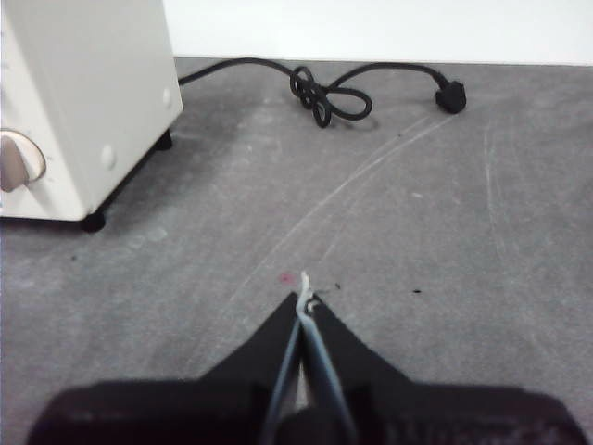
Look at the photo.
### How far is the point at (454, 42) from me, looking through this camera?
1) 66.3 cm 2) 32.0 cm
1

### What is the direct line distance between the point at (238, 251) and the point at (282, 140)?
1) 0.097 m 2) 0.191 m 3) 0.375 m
2

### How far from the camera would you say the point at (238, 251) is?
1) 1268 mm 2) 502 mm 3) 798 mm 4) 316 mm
4

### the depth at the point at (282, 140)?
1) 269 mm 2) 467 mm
2

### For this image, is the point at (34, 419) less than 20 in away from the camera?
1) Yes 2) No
1

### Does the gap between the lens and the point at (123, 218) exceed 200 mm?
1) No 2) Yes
2

